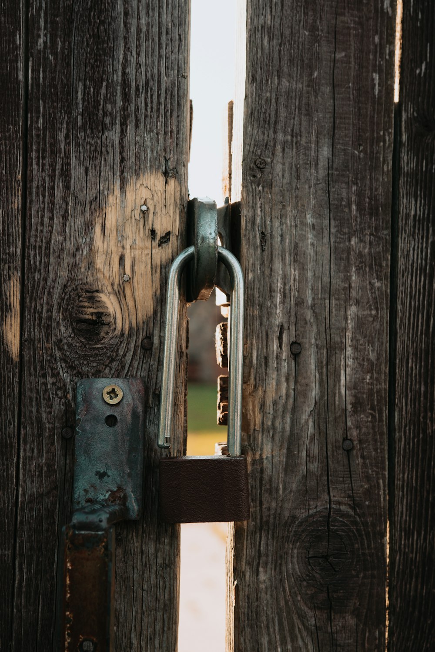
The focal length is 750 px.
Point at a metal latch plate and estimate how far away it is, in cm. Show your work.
Position in the image: (109, 444)
Edges: (109, 378), (109, 503)
Span in the image = 503 − 378 = 125 px
Real span ≈ 6.6 cm
Depth = focal length × real span ÷ span in the image = 750 × 6.6 ÷ 125 = 39.6 cm
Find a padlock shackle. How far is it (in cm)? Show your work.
Position in the image: (234, 348)
Edges: (218, 246), (228, 452)
Span in the image = √((228 − 218)² + (452 − 246)²) = 206 px
Real span ≈ 10.4 cm
Depth = focal length × real span ÷ span in the image = 750 × 10.4 ÷ 206 = 37.9 cm
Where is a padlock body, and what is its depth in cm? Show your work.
Position in the image: (203, 489)
Edges: (159, 490), (248, 487)
Span in the image = √((248 − 159)² + (490 − 487)²) = 89 px
Real span ≈ 4.5 cm
Depth = focal length × real span ÷ span in the image = 750 × 4.5 ÷ 89 = 37.9 cm
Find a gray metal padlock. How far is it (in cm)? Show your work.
Position in the image: (211, 471)
Edges: (203, 520), (219, 248)
Span in the image = √((219 − 203)² + (520 − 248)²) = 272 px
Real span ≈ 13.7 cm
Depth = focal length × real span ÷ span in the image = 750 × 13.7 ÷ 272 = 37.8 cm
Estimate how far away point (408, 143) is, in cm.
43.0
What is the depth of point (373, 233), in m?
0.43
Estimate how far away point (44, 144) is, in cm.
41.1
